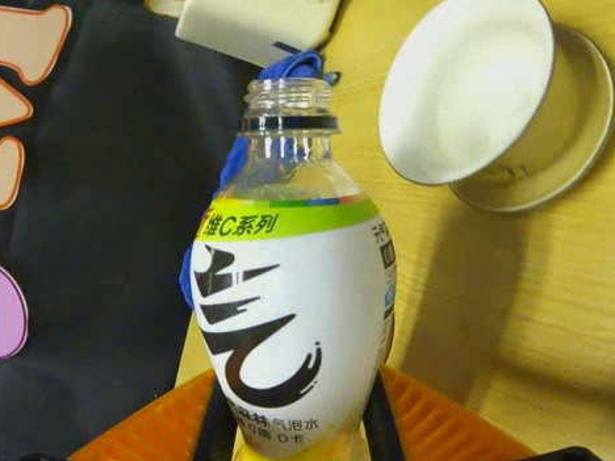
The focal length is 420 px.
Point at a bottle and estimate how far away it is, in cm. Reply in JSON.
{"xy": [292, 252], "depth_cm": 9.3}
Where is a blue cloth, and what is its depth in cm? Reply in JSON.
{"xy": [304, 66], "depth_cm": 40.9}
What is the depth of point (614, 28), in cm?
12.6
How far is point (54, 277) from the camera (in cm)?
59.4
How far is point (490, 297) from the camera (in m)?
0.15
